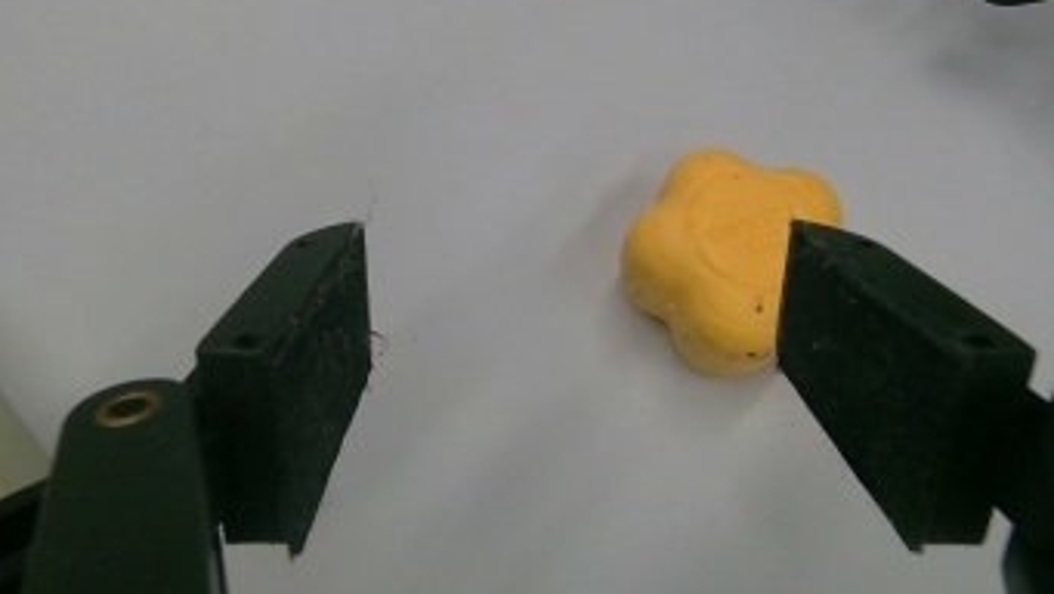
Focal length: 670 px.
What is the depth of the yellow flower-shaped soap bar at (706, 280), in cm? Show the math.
Actual size ≈ 5.5 cm
Endpoints: (675, 343), (763, 169)
Size in the image = √((763 - 675)² + (343 - 169)²) = 195 px
Depth = focal length × actual size / size in the image = 670 × 5.5 / 195 = 18.9 cm
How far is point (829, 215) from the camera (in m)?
0.184
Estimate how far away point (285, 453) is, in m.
0.070
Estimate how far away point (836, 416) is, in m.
0.087
